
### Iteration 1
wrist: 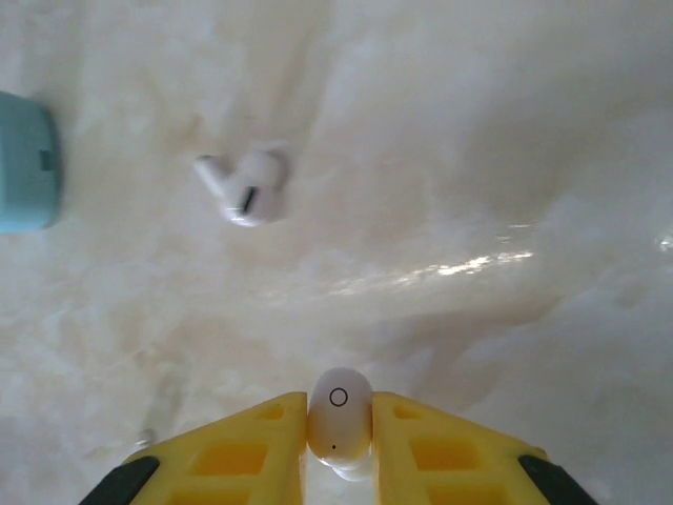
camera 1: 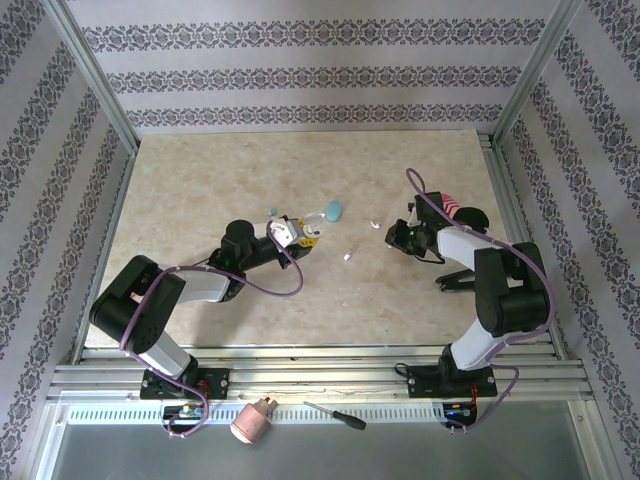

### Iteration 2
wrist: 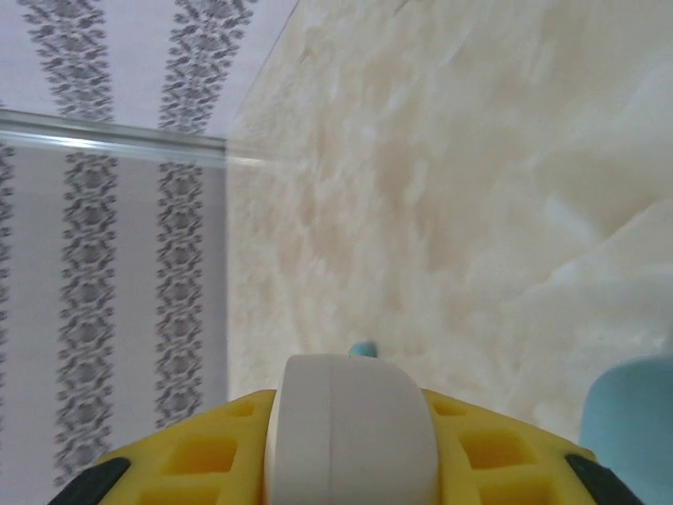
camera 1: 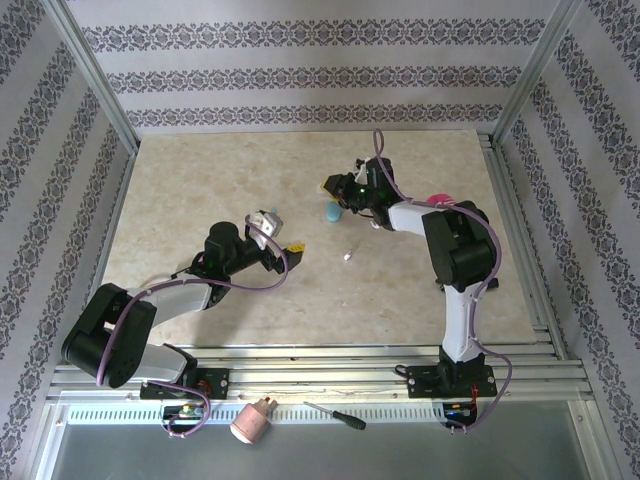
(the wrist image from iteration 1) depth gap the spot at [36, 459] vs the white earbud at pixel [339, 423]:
125 mm.

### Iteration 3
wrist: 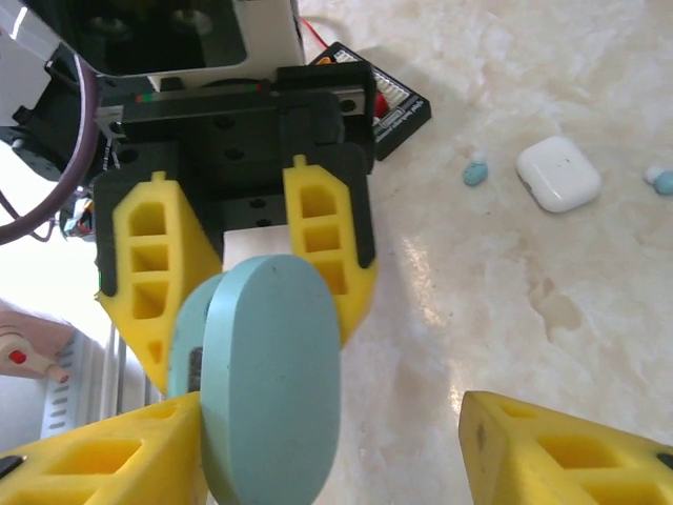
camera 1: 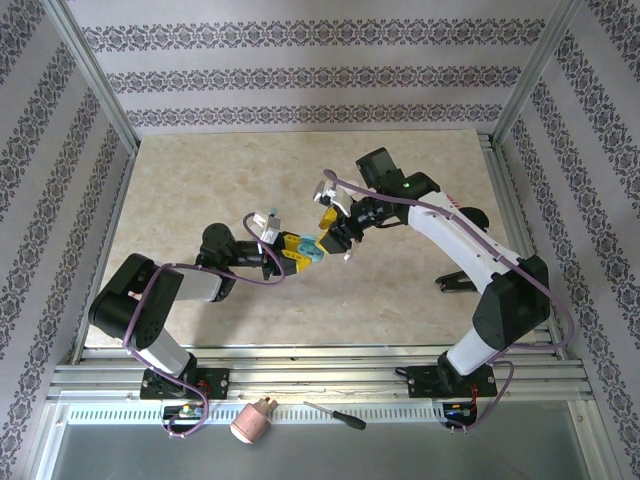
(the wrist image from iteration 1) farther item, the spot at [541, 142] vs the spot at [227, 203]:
The spot at [227, 203].
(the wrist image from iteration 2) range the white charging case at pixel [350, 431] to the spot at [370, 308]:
196 mm.
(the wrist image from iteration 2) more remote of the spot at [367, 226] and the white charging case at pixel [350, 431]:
The spot at [367, 226].
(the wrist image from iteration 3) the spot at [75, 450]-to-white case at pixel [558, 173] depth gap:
236 mm.
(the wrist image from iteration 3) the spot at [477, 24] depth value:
410 mm.
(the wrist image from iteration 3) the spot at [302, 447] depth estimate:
97 mm.
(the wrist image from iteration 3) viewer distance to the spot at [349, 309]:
120 mm.
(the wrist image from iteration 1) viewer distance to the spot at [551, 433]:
96 mm.
